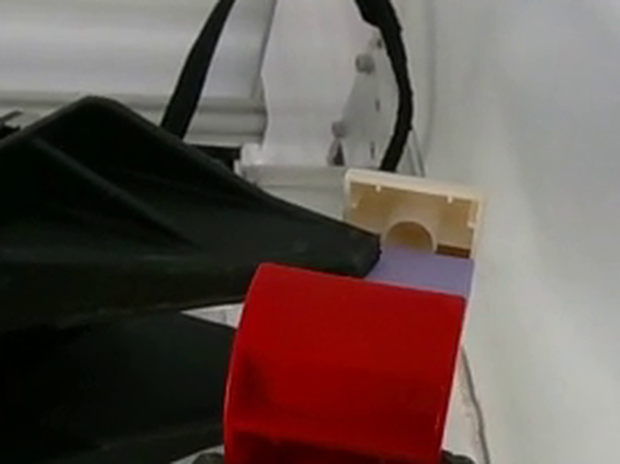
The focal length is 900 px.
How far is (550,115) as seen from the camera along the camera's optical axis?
1.114ft

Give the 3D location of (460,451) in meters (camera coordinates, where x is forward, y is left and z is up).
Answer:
(0.398, -0.069, -0.100)

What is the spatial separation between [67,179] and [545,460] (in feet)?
0.718

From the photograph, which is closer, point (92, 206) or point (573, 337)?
point (92, 206)

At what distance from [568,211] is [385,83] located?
186 mm

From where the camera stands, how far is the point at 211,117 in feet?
2.629

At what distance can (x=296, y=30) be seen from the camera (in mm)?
700

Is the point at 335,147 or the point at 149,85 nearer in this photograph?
the point at 335,147

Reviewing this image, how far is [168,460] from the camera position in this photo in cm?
20.5

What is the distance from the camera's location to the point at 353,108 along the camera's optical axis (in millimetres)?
534

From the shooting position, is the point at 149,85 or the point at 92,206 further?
the point at 149,85

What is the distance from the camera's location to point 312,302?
0.440ft

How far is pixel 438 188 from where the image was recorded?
203 millimetres

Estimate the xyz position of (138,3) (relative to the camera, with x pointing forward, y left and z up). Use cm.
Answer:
(79.0, 14.3, 19.0)

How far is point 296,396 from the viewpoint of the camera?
0.130 m

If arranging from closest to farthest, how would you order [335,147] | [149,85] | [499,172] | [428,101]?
1. [499,172]
2. [428,101]
3. [335,147]
4. [149,85]

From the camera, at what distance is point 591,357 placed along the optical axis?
0.306m

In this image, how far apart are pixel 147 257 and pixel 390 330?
0.068m

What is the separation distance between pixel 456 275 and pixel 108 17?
66.5 cm

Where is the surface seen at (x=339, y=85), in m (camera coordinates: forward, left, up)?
(0.588, -0.020, 0.092)

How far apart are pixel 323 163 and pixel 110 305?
44.7 centimetres

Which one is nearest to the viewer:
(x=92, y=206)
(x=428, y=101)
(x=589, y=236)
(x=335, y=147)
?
(x=92, y=206)
